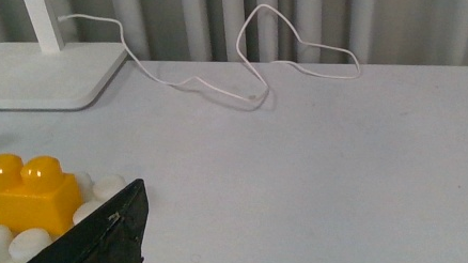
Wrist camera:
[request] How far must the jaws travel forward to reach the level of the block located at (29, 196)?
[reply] Approx. 147 millimetres
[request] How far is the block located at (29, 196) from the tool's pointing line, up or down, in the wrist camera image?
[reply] Down 143 millimetres
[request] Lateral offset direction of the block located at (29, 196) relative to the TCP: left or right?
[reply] Left
